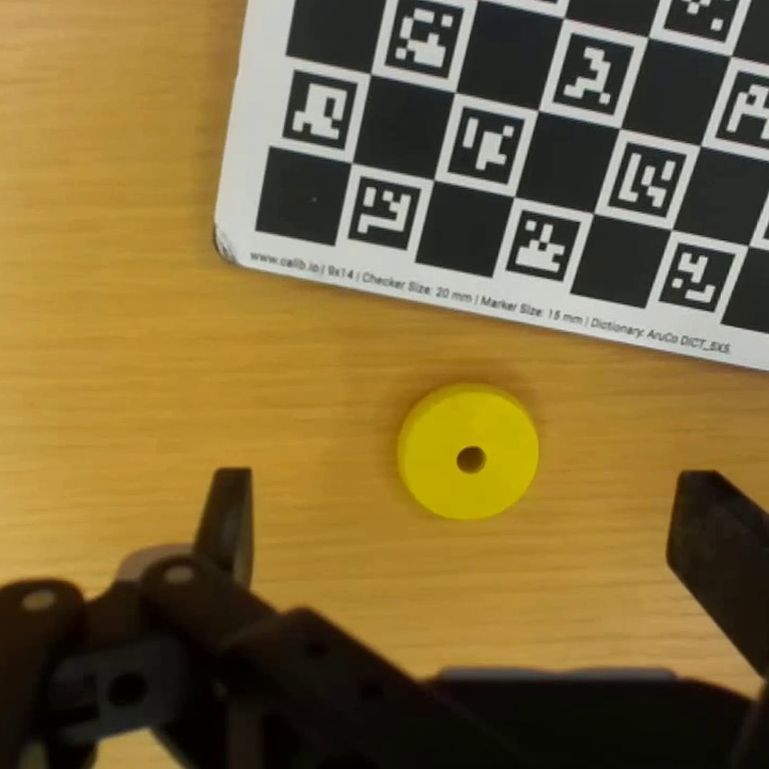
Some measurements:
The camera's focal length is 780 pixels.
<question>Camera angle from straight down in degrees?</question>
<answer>16</answer>
